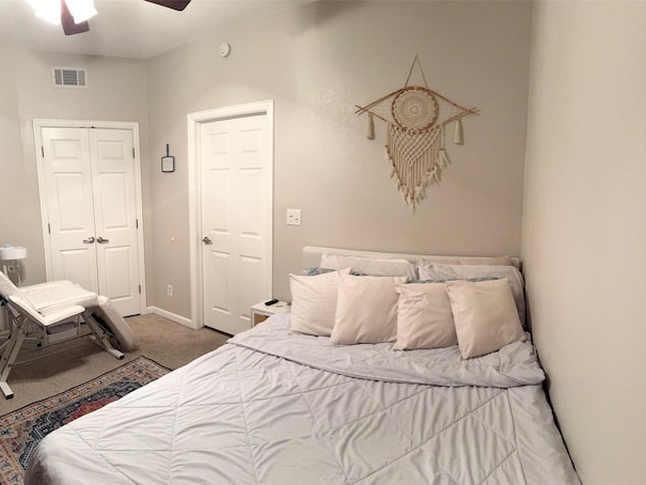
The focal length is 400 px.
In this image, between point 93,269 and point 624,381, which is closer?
point 624,381

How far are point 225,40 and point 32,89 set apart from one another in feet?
6.33

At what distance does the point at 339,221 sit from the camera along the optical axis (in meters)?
3.01

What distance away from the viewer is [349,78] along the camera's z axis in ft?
9.34

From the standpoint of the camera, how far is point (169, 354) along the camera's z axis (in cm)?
342

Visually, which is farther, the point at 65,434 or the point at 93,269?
the point at 93,269

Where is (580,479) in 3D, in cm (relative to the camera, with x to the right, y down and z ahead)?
(81, 74, 124)

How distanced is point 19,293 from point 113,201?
161cm

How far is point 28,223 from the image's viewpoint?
382cm

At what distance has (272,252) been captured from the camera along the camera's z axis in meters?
3.36

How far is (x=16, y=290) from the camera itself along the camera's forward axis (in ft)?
9.05

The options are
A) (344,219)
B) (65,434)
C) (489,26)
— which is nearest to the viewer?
(65,434)

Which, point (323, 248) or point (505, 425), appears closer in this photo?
point (505, 425)

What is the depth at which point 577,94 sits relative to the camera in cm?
146

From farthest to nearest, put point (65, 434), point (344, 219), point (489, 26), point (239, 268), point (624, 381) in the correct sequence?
point (239, 268)
point (344, 219)
point (489, 26)
point (65, 434)
point (624, 381)

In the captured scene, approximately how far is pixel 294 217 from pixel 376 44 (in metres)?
1.39

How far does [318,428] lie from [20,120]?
4037 mm

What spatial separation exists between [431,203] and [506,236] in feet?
1.69

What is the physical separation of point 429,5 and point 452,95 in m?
0.59

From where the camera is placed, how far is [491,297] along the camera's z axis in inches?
80.4

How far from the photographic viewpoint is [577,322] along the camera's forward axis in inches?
54.0

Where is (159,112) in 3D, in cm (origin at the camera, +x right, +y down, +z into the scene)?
(-167, -132, 408)

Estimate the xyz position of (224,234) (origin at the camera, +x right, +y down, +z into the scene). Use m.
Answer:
(-0.92, -0.08, 3.74)
